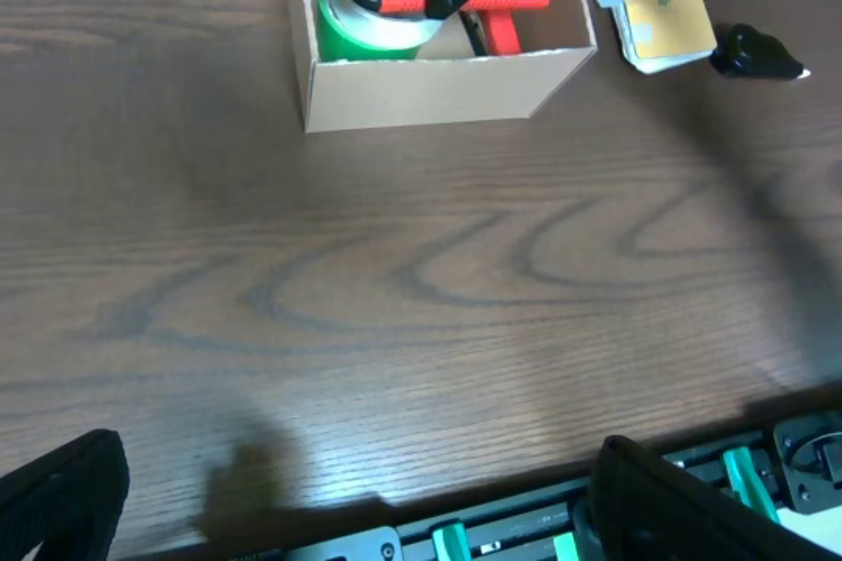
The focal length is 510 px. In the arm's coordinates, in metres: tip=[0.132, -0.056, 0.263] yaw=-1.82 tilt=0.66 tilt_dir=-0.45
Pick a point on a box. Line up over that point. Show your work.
Box: at (451, 86)
Where the gripper would land: (295, 396)
Offset right in the picture ≈ 0.097 m
Offset up in the picture ≈ 0.211 m
Picture right, in the arm's axes = (cos(yaw), sin(yaw)) = (cos(-1.82), sin(-1.82)) = (-0.247, -0.969)
Picture up, in the arm's axes = (-sin(yaw), cos(yaw)) = (0.969, -0.247)
Move = offset right * picture right + offset up * picture up = 0.097 * (-0.247, -0.969) + 0.211 * (0.969, -0.247) = (0.180, -0.146) m
Goal = tip + move = (0.132, -0.056) + (0.180, -0.146) = (0.312, -0.202) m
Distance to move = sqrt(0.180^2 + (-0.146)^2) = 0.232 m
Lined up to begin with (within 0.02 m)? 0.232 >= 0.02, so no
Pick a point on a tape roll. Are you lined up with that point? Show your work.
Tape roll: at (360, 36)
Where the gripper would land: (295, 396)
Offset right in the picture ≈ 0.033 m
Offset up in the picture ≈ 0.240 m
Picture right, in the arm's axes = (cos(yaw), sin(yaw)) = (cos(-1.82), sin(-1.82)) = (-0.247, -0.969)
Picture up, in the arm's axes = (-sin(yaw), cos(yaw)) = (0.969, -0.247)
Move = offset right * picture right + offset up * picture up = 0.033 * (-0.247, -0.969) + 0.240 * (0.969, -0.247) = (0.224, -0.091) m
Goal = tip + move = (0.132, -0.056) + (0.224, -0.091) = (0.356, -0.147) m
Distance to move = sqrt(0.224^2 + (-0.091)^2) = 0.242 m
Lined up (within 0.02 m)? 0.242 >= 0.02, so no
